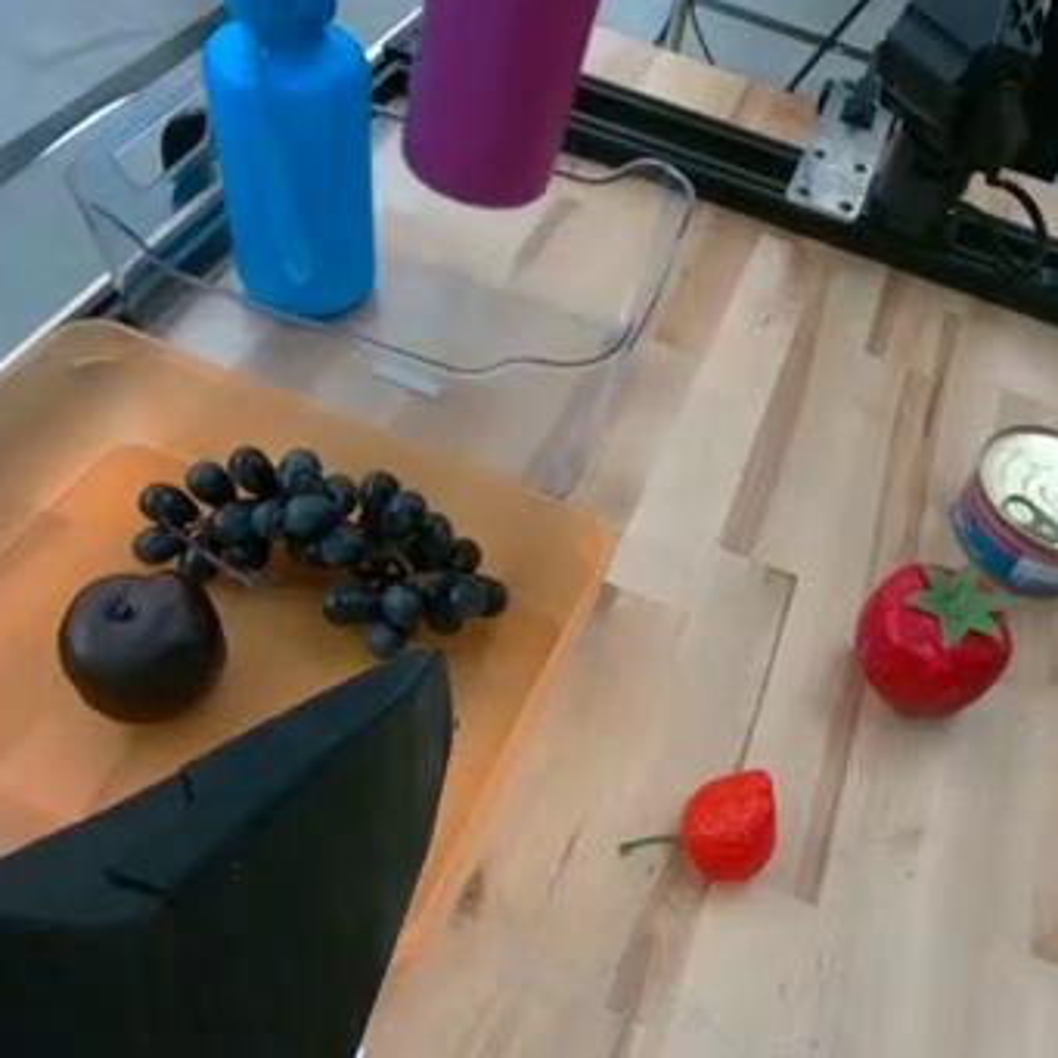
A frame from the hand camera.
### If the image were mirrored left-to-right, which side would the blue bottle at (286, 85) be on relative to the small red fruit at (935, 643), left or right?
right

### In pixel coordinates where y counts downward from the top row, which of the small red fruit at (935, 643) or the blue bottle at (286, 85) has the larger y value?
the small red fruit

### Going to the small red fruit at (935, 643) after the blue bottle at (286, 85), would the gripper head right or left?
right

